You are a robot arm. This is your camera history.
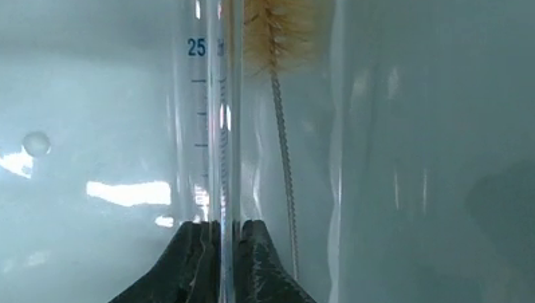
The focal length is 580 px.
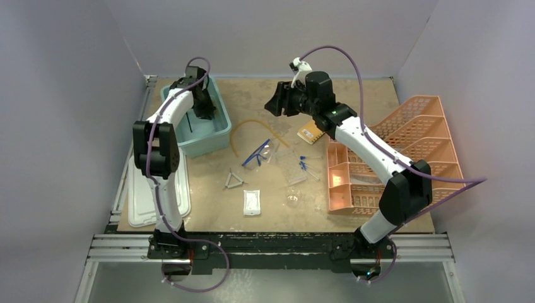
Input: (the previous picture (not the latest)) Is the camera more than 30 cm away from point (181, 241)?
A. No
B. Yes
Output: A
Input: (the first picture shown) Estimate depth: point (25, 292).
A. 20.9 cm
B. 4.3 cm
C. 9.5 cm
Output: A
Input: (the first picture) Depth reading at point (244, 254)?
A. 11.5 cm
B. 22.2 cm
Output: A
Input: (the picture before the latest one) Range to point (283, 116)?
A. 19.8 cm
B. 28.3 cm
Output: A
